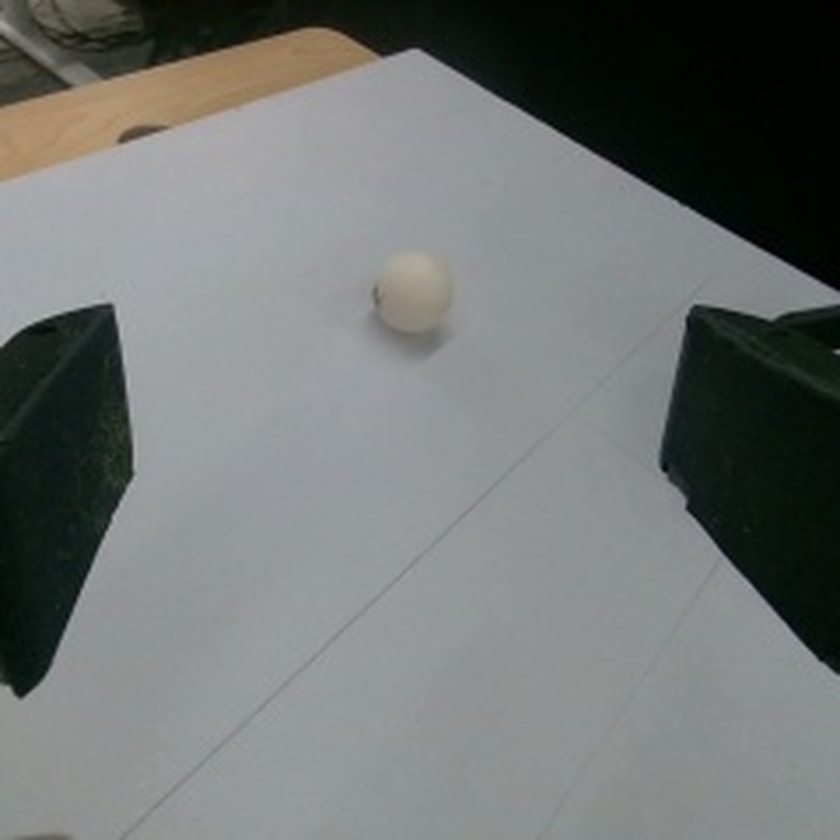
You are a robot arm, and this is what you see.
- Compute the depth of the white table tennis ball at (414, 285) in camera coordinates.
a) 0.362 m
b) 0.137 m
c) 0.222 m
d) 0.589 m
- a) 0.362 m
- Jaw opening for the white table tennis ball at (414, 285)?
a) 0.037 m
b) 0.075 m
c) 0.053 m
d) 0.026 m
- a) 0.037 m
